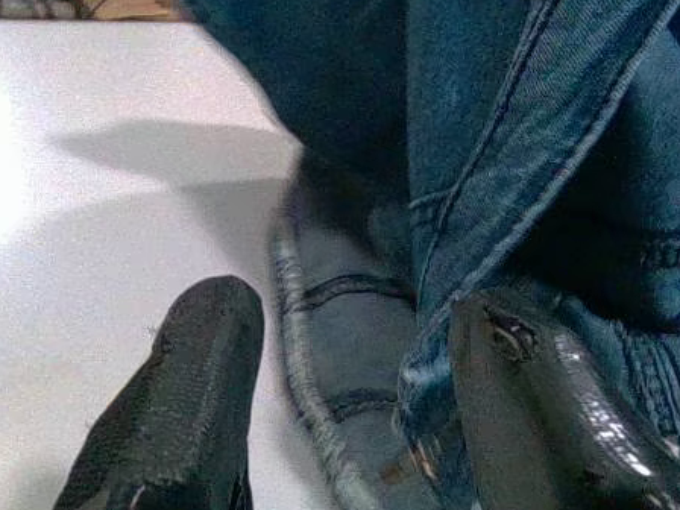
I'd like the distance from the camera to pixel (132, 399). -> Looks like 0.065 m.
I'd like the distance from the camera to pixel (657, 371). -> Looks like 0.185 m.
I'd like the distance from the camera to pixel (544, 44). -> Looks like 0.173 m.
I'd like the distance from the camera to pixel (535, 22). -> Looks like 0.177 m.
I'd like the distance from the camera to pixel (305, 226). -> Looks like 0.295 m.
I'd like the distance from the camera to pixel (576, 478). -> Looks like 0.062 m.
